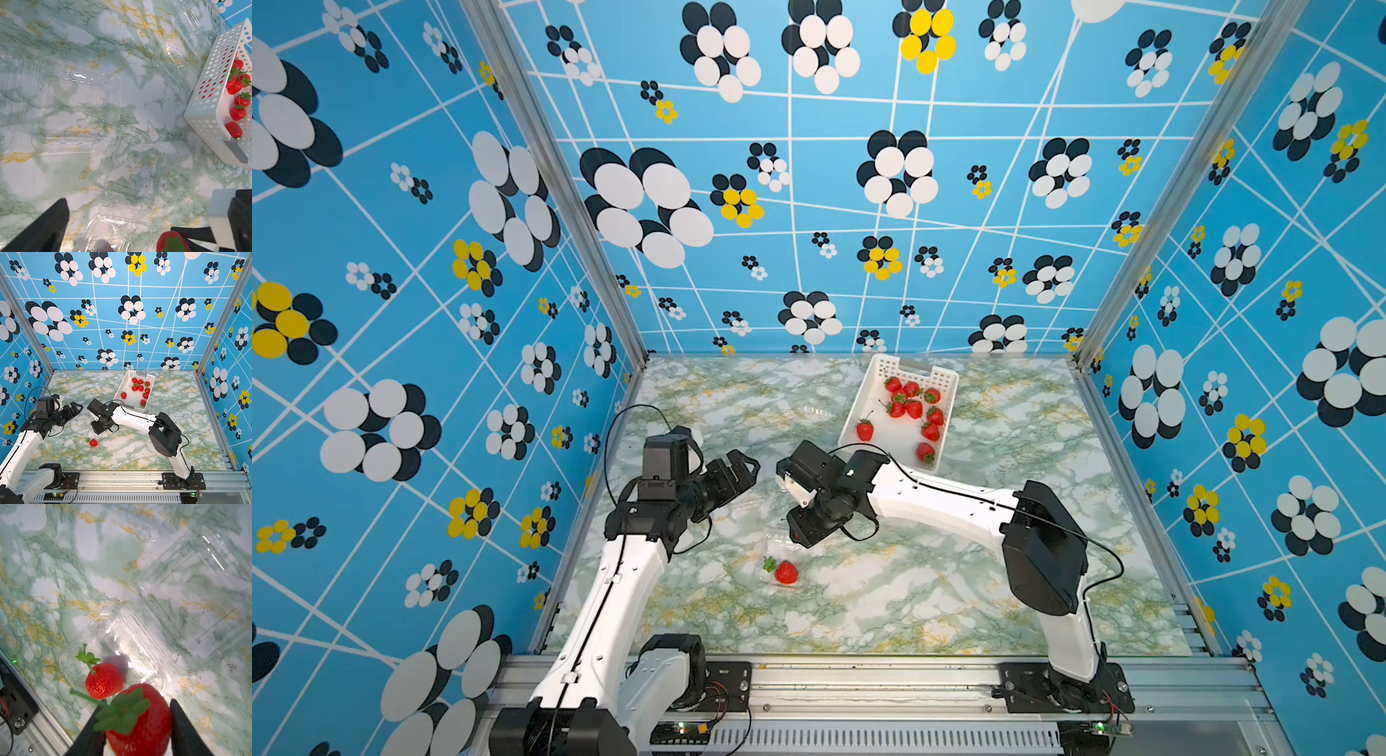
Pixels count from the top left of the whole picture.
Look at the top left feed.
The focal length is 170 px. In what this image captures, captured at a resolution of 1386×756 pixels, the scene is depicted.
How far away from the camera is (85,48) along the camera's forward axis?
24.2cm

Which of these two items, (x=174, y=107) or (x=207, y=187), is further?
(x=207, y=187)

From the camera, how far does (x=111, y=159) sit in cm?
26.0

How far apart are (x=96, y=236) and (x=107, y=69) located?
22.7 centimetres

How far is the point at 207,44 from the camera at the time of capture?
1.317 ft

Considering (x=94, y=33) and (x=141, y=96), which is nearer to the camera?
(x=94, y=33)

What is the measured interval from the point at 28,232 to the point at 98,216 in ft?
0.62

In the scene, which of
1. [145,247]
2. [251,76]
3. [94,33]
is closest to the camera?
[94,33]

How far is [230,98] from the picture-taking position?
0.45 m

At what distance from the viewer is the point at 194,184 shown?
0.36 metres

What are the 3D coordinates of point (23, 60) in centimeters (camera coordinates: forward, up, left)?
(20.7, 7.4, 11.9)

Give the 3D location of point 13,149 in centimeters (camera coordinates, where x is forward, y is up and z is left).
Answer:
(20.2, -2.3, 12.3)

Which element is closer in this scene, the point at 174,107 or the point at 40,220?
the point at 40,220

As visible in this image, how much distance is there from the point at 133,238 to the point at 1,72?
0.914ft

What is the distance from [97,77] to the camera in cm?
25.0

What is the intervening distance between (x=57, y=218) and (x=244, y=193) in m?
0.13

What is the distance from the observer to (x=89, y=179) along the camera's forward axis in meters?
0.24

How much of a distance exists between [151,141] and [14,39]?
0.23 meters

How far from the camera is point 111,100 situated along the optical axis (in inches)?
10.29

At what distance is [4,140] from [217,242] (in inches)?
8.91

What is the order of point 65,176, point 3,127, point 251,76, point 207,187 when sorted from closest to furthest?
point 3,127 < point 65,176 < point 207,187 < point 251,76

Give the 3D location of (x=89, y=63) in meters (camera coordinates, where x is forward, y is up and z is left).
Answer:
(0.245, 0.087, 0.052)

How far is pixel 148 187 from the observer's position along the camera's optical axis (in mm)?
293
